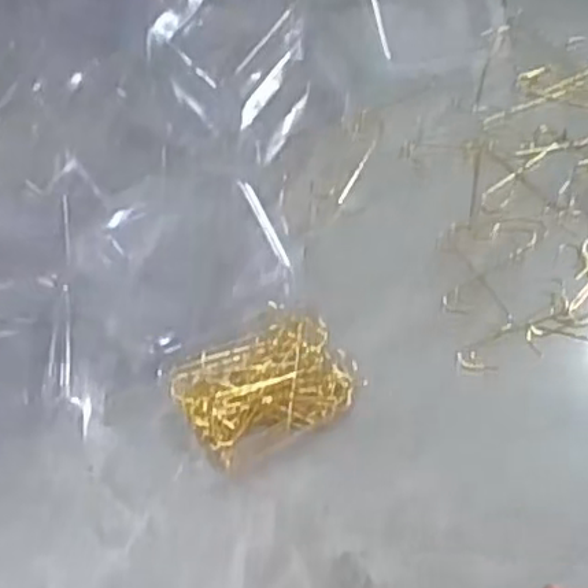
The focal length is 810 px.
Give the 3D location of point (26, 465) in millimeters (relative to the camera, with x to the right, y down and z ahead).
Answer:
(-115, 75, 359)

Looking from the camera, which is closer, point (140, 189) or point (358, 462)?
point (358, 462)

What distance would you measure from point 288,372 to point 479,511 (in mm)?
103

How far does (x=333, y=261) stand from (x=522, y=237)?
0.096 meters

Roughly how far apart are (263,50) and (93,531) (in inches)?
10.64

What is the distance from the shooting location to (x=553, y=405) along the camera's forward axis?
1.183 feet

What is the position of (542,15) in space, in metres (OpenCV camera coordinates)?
(0.144, -0.160, 0.480)

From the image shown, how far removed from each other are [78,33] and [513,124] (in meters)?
0.238

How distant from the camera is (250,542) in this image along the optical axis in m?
0.337

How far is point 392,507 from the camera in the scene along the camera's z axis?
1.118ft

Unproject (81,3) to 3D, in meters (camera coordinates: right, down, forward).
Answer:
(-0.113, -0.155, 0.476)

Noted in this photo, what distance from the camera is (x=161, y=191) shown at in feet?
1.402

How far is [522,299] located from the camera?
386mm

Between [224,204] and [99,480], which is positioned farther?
[224,204]

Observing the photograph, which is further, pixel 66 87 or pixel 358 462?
pixel 66 87

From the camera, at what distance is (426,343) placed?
0.377m

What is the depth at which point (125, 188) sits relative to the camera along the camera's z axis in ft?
1.401

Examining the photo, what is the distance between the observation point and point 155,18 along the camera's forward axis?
477mm

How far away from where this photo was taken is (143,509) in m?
0.347

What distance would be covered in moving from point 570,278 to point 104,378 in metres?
0.226

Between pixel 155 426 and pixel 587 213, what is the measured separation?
0.238 m
